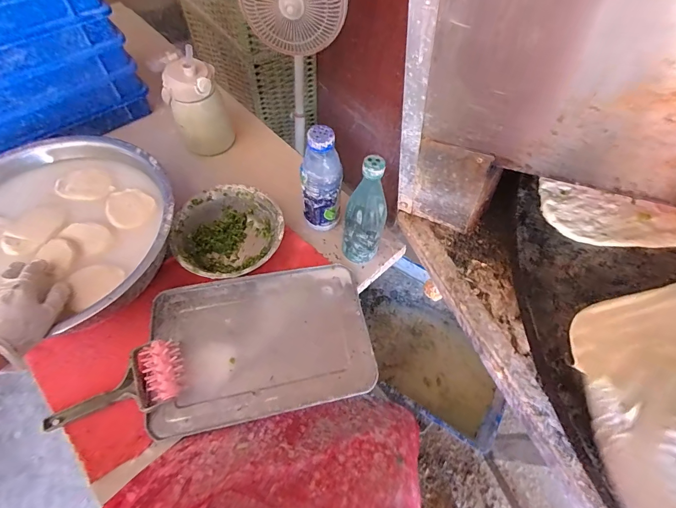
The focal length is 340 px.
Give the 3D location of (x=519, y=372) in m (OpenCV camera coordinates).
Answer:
(0.246, 0.161, 0.461)

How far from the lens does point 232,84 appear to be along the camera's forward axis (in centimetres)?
138.4

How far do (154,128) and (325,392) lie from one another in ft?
2.47

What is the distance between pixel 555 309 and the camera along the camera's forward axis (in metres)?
0.42

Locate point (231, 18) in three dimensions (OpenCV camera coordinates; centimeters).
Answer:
(-34.7, -76.7, 110.4)

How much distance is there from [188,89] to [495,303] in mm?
664

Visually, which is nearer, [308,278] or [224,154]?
[308,278]

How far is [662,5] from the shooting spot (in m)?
0.23

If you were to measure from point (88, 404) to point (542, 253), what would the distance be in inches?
26.78

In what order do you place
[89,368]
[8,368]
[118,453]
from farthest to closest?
[89,368] > [118,453] > [8,368]

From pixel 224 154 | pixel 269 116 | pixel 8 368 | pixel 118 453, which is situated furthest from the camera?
pixel 269 116

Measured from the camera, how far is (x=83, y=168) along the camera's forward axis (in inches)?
25.08

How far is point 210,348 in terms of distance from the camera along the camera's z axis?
555 millimetres

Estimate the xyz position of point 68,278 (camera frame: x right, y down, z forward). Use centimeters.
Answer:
(-41.2, 3.7, 51.9)

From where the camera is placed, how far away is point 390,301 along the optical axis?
89.2cm

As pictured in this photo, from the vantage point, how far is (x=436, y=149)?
0.43 meters

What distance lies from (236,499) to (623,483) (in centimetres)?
41.9

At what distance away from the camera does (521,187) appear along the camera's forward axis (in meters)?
0.50

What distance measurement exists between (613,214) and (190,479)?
658 millimetres

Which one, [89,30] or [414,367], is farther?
[414,367]

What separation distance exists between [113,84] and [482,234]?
779mm

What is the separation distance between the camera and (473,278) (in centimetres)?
52.5

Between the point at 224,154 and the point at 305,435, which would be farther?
the point at 224,154
